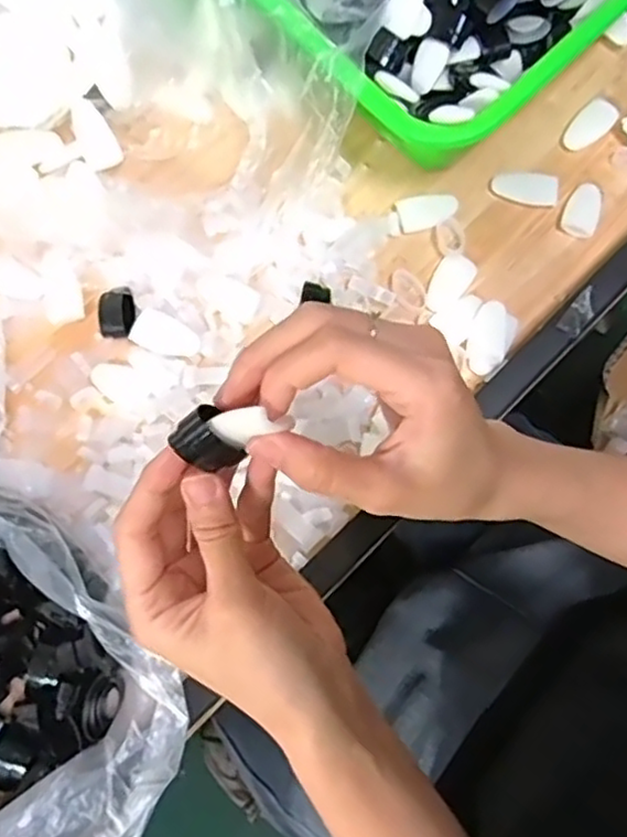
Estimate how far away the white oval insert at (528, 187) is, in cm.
49.0
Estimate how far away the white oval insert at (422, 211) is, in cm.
48.8
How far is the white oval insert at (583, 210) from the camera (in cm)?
48.7
